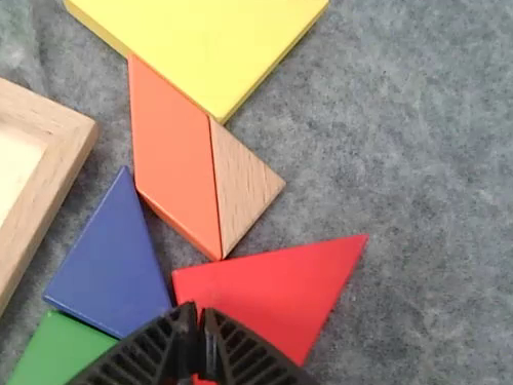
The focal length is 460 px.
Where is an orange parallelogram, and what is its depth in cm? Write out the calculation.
Pixel: (172, 162)
Opposite edges: (133, 161), (212, 154)
Size in pixels = √((212 − 133)² + (161 − 154)²) = 79 px
Physical size ≈ 2.6 cm
Distance from the camera = focal length × physical size ÷ size in pixels = 460 × 2.6 ÷ 79 = 15.1 cm
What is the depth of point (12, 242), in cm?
13.5
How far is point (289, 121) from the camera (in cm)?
17.1
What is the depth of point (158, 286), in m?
0.142
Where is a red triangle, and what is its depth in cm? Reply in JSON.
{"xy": [278, 285], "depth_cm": 14.9}
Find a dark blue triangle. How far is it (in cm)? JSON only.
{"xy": [111, 266], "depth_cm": 14.0}
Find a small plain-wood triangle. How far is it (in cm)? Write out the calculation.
Pixel: (242, 186)
Opposite edges: (217, 186), (282, 180)
Size in pixels = √((282 − 217)² + (186 − 180)²) = 65 px
Physical size ≈ 2.3 cm
Distance from the camera = focal length × physical size ÷ size in pixels = 460 × 2.3 ÷ 65 = 16.3 cm
